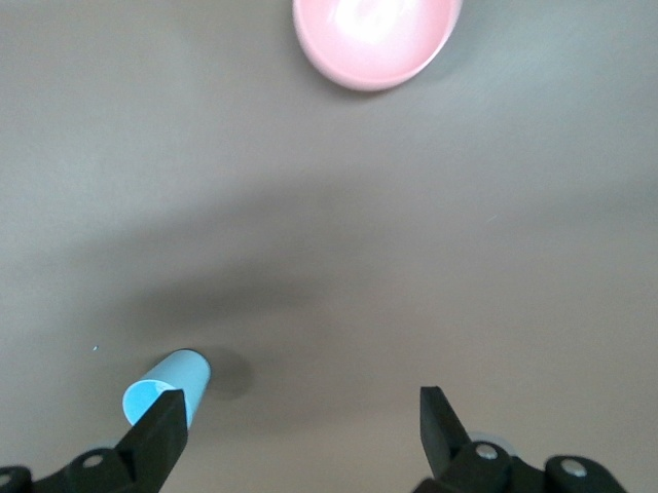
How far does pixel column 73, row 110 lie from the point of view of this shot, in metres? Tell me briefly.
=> The depth of pixel column 73, row 110 is 0.424 metres.
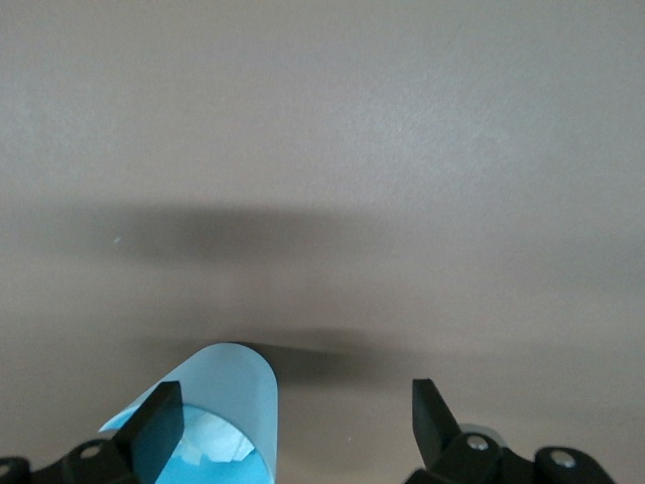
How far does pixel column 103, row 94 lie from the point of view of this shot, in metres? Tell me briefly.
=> The depth of pixel column 103, row 94 is 0.203 metres.
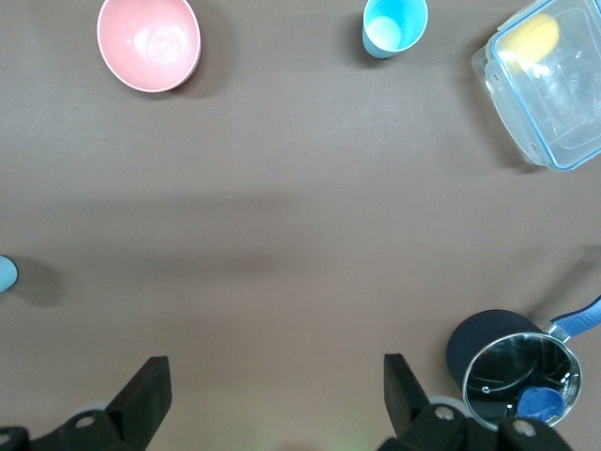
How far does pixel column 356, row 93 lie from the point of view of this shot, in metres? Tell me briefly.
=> The depth of pixel column 356, row 93 is 0.521 metres.
